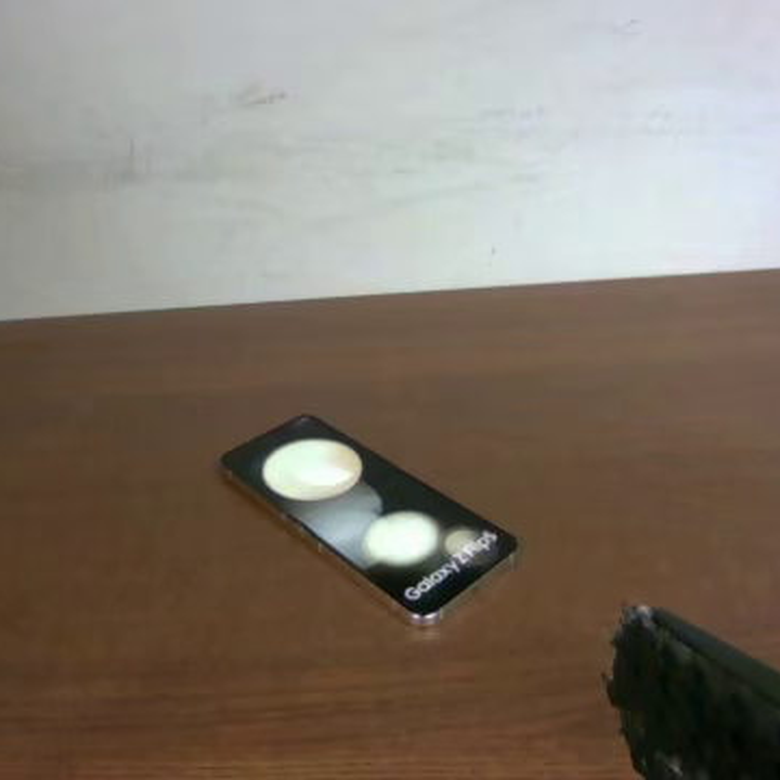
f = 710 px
Operator: Estimate depth: the phone @ (419, 544).
Robot: 0.343 m
Operator: Side of the phone @ (419, 544) with respect to the end effector: left or right?
Robot: Right
